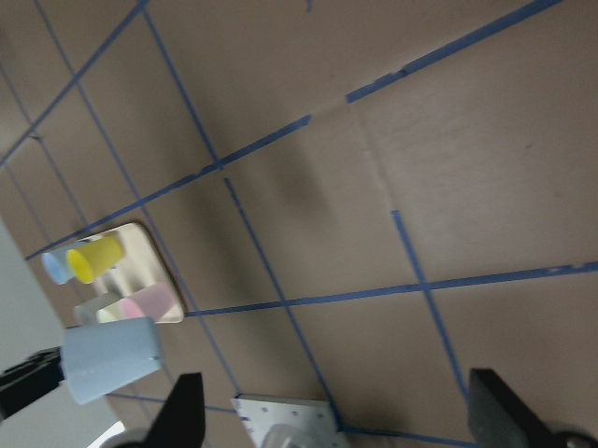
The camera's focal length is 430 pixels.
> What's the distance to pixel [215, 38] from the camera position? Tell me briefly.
Pixel [215, 38] sits 50.6 cm from the camera.
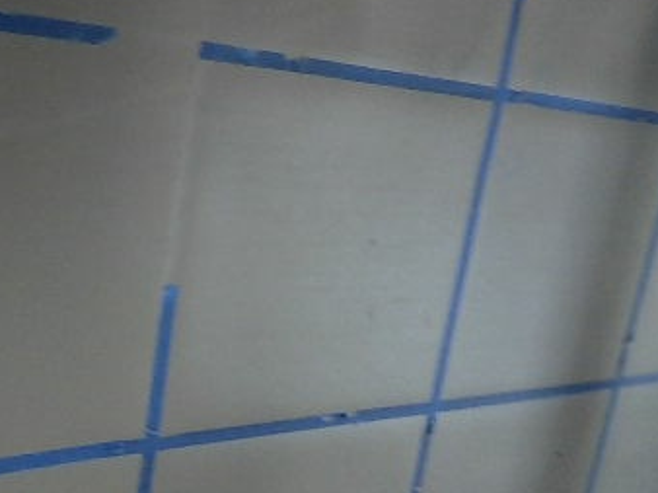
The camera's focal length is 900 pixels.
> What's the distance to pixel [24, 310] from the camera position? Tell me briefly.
Pixel [24, 310] sits 49.0 cm from the camera.
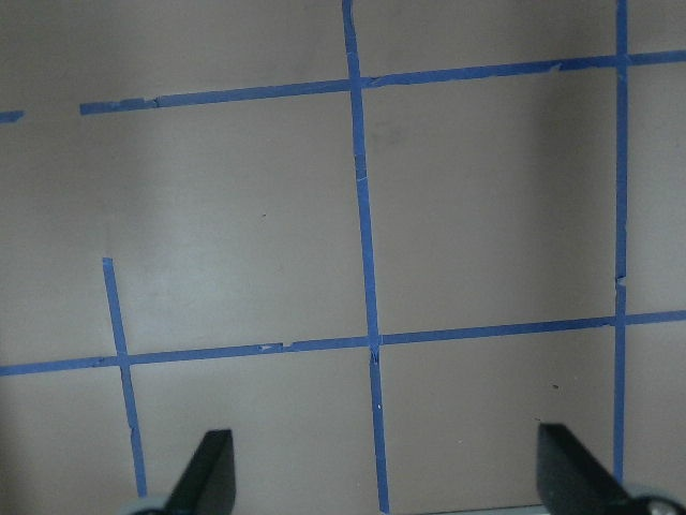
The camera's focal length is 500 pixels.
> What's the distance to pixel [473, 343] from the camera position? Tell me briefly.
Pixel [473, 343] sits 48.8 cm from the camera.
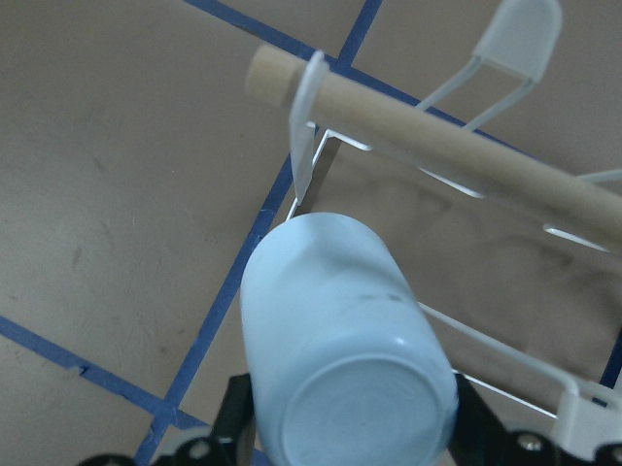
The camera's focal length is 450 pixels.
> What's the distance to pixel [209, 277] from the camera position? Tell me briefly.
Pixel [209, 277] sits 27.9 cm from the camera.
